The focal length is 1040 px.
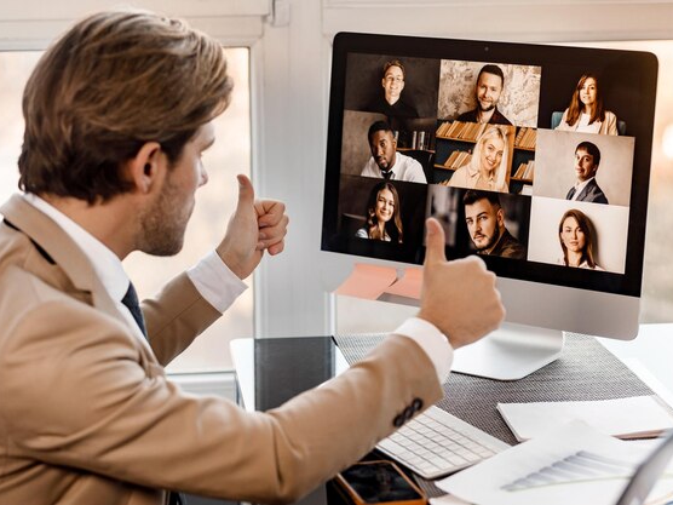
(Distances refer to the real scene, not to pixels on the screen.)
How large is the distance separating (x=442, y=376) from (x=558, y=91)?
529 millimetres

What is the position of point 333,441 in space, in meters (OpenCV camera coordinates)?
(0.00, 0.21, 1.13)

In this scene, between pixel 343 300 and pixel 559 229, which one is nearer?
pixel 559 229

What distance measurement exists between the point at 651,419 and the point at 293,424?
598 millimetres

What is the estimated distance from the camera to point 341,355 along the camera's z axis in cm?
174

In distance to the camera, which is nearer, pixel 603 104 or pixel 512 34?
pixel 603 104

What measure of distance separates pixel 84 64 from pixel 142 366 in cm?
35

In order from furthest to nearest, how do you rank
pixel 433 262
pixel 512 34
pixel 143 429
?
1. pixel 512 34
2. pixel 433 262
3. pixel 143 429

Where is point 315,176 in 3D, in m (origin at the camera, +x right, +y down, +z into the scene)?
(-0.04, -0.14, 1.94)

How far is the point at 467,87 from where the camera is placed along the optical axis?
62.0 inches

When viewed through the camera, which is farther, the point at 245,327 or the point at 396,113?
the point at 245,327

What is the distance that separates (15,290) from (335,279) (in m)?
0.69

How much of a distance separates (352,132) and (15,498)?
0.79 meters

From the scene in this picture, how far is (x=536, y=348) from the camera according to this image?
172 centimetres

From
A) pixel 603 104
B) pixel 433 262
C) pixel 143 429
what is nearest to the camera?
pixel 143 429

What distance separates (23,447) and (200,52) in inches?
19.4

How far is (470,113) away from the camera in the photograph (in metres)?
1.57

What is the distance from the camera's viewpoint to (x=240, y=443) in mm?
1096

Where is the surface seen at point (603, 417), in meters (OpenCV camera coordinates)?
(0.38, 0.23, 1.47)

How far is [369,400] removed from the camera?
1159 millimetres

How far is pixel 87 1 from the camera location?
1.84 meters

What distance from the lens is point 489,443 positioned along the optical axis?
138 cm

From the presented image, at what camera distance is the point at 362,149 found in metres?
1.65
